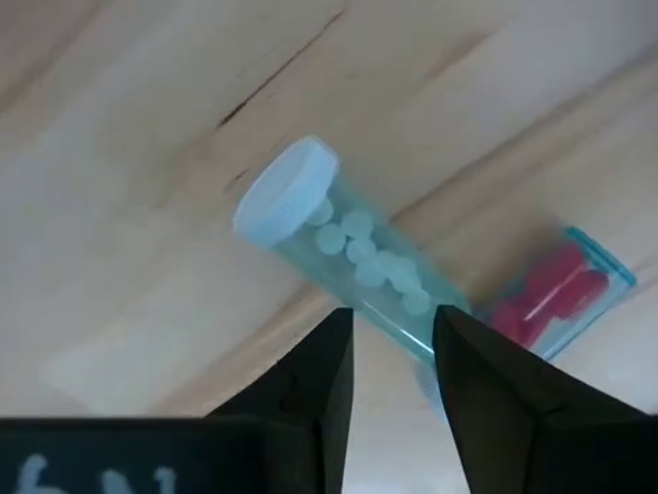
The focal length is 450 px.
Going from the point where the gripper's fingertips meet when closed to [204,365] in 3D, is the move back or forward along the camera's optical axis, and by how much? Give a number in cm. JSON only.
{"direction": "forward", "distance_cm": 3.0}

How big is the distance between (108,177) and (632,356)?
173 mm

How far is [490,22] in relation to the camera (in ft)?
0.312

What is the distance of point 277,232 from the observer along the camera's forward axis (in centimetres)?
10.0

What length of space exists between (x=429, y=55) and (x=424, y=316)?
0.064m

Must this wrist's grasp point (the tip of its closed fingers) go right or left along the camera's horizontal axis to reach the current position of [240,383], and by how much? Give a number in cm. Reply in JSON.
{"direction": "left", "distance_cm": 4.4}

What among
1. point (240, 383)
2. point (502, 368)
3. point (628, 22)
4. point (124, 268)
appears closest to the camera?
point (502, 368)

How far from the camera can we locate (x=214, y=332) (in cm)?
13.2

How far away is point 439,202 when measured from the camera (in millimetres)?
116

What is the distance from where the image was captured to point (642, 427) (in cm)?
3.6

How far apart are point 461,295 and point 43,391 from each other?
129 mm

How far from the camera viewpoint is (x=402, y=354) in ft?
0.462

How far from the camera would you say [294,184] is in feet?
0.314

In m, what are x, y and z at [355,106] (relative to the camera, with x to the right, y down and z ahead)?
(0.006, -0.032, 0.102)

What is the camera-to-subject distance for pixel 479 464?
0.073 meters

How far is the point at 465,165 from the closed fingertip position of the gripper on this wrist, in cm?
4.3

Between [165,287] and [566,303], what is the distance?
0.352ft

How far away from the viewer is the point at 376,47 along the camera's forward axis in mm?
96

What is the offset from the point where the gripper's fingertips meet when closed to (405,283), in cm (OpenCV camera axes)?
(0.4, -0.9, 0.7)

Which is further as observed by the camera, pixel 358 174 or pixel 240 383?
pixel 240 383

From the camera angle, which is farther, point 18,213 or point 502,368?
point 18,213

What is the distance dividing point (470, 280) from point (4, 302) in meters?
0.128

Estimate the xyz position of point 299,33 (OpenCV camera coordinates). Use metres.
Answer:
(-0.006, -0.045, 0.094)

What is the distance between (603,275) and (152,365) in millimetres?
130

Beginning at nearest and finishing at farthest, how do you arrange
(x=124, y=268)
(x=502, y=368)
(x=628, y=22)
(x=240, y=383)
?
(x=502, y=368)
(x=628, y=22)
(x=124, y=268)
(x=240, y=383)

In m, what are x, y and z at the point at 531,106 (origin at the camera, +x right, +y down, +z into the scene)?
(0.049, -0.034, 0.105)
